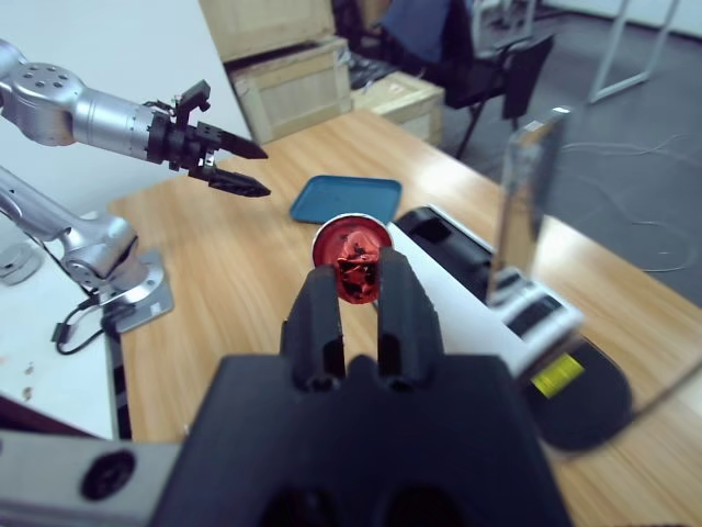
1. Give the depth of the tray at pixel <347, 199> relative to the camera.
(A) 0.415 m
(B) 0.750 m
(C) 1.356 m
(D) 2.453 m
(B) 0.750 m
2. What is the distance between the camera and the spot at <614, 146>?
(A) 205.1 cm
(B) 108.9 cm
(A) 205.1 cm
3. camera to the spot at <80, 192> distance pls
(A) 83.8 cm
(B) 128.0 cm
(A) 83.8 cm
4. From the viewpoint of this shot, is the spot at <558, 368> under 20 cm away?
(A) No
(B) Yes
(A) No
